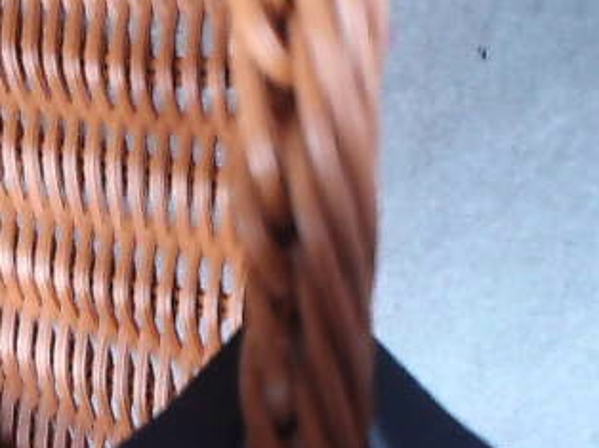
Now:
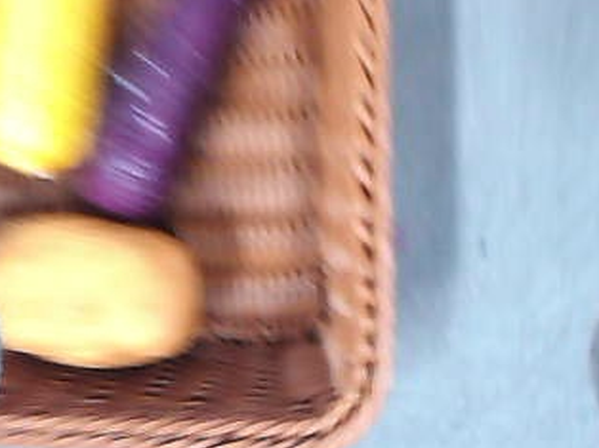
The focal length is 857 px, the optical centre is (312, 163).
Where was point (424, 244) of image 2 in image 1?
[418, 45]
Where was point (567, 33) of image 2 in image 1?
out of view
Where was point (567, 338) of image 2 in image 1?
[563, 160]
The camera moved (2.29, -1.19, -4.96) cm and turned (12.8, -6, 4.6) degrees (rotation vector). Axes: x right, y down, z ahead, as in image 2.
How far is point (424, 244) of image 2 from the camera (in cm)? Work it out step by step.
Same point in image 1: (418, 45)
Lens distortion: small
Without the rotation = (418, 45) rotated by (-12.8, 6, -4.6) degrees = (508, 225)
Disparity in x = 508 - 424 = 84 px
Pixels from centre = 508 - 312 = 196 px
Depth = (focal length × move right - pixels from centre × move ahead) / disparity = (857 × 2.29 - 196 × (-4.96)) / 84 = (1962.53 - (-972.16)) / 84 = 2934.69 / 84 = 34.9 cm
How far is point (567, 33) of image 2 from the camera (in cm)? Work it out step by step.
Same point in image 1: out of view, so can't triangulate
Depth by eye ≈ 34.8 cm
